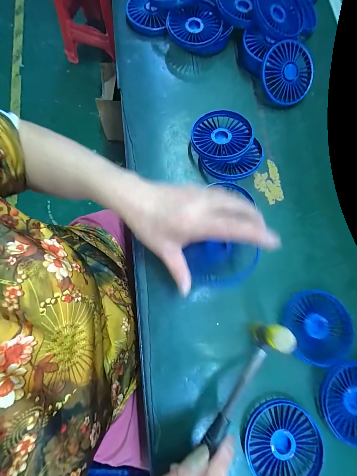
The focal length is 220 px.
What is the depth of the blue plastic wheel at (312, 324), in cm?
27.5
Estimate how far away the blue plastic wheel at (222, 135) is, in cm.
32.1
